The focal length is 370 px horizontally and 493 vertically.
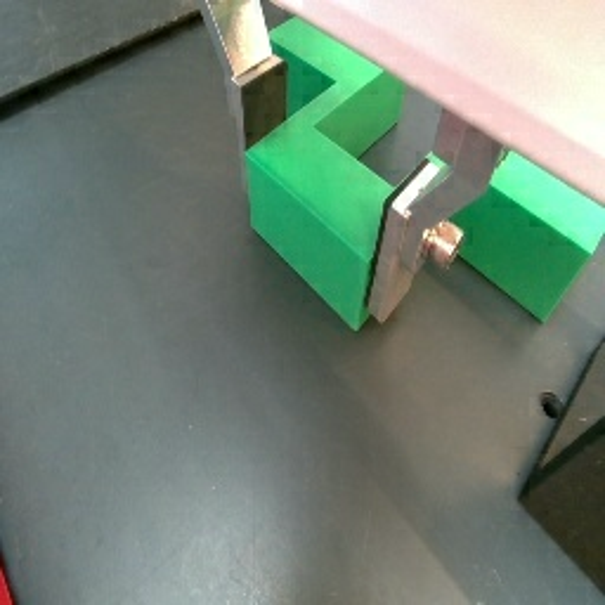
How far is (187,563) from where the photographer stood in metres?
0.105

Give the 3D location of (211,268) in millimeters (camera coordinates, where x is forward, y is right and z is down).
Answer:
(156, -35, -12)

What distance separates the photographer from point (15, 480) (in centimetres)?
11.5

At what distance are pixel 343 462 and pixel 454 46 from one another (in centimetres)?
9.1

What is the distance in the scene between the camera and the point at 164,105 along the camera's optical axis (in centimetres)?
21.2

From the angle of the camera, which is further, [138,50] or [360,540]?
[138,50]

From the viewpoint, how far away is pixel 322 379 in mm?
132

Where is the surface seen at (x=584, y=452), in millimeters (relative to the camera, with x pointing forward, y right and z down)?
(87, 69, 26)

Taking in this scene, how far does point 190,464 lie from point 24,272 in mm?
101

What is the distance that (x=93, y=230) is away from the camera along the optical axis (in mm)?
166

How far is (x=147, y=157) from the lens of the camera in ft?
0.624

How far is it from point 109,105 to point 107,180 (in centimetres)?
5.3

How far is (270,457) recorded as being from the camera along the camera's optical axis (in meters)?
0.119

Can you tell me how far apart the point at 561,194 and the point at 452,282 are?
48 millimetres

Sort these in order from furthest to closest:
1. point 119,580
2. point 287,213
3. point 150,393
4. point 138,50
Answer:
point 138,50, point 287,213, point 150,393, point 119,580

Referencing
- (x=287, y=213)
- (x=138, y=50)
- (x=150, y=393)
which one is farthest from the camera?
(x=138, y=50)

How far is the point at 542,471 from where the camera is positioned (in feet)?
0.344

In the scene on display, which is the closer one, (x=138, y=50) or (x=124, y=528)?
(x=124, y=528)

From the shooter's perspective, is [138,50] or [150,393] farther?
[138,50]

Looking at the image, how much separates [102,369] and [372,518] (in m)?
0.101

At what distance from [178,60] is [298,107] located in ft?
0.287

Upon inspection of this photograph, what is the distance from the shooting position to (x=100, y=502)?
113 mm

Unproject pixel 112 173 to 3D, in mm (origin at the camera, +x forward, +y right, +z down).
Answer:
(184, -92, -49)
